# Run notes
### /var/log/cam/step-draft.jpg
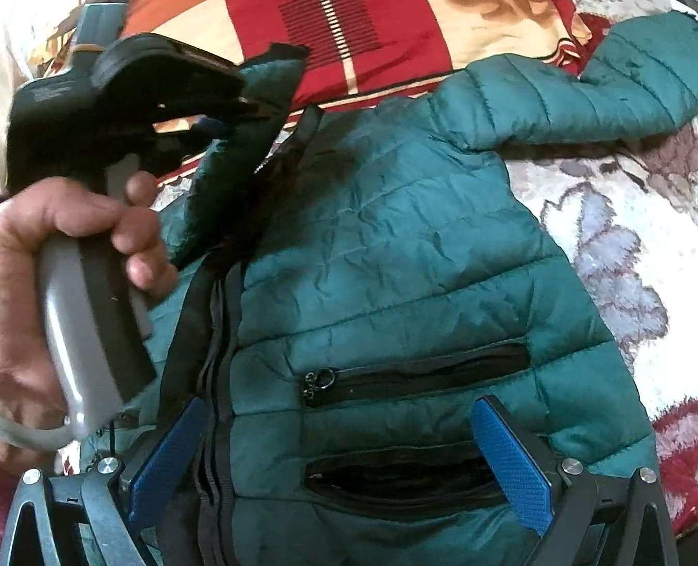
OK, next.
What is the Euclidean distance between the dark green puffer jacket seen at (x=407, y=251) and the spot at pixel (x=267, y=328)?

95 mm or so.

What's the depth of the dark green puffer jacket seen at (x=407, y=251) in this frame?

The dark green puffer jacket seen at (x=407, y=251) sits about 177 mm away.

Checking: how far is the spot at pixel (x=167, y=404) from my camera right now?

I'd say 178 mm.

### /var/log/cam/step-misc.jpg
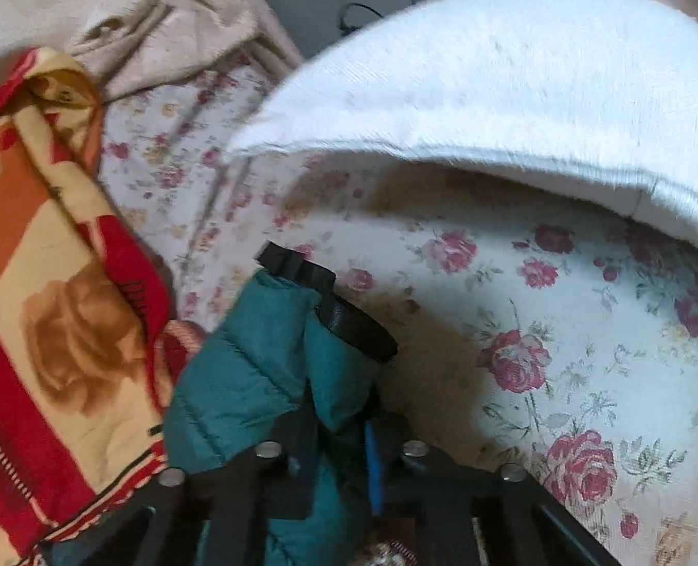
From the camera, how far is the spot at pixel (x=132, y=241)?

The depth is 255 mm.

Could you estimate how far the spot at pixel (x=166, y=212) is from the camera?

291 mm from the camera.

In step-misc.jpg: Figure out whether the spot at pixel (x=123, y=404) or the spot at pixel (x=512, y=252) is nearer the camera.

The nearer one is the spot at pixel (x=512, y=252).

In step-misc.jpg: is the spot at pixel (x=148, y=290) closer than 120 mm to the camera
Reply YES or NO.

NO.

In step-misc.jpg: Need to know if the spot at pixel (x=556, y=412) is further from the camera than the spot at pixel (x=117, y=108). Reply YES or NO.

NO.

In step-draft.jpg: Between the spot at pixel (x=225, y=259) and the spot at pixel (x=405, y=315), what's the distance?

Just about 174 mm.

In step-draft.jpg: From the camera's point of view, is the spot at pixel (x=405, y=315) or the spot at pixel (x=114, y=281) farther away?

Looks like the spot at pixel (x=405, y=315).

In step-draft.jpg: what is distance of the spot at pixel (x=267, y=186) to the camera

About 334 mm.

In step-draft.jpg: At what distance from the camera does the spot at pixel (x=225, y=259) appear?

Approximately 259 mm.

